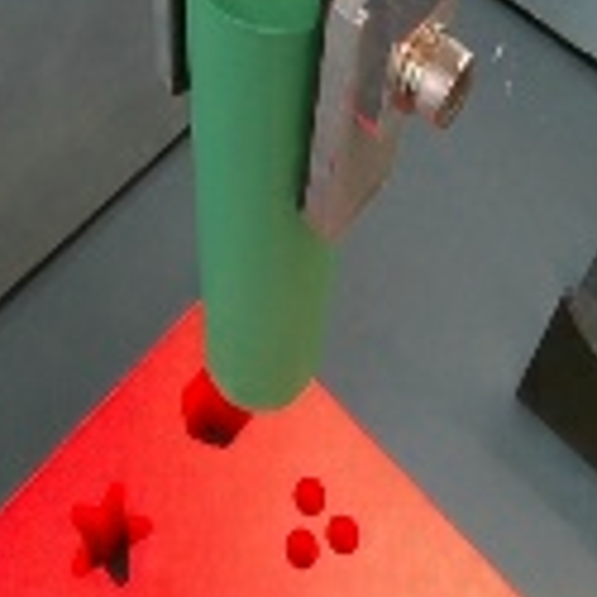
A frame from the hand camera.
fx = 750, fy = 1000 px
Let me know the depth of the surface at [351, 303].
47.1 cm

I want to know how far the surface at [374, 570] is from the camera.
34.1 cm

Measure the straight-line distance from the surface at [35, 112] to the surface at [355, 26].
38.2 cm

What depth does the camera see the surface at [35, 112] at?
44.7 cm

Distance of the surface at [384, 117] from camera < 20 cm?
Yes

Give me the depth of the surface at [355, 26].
11.0 cm

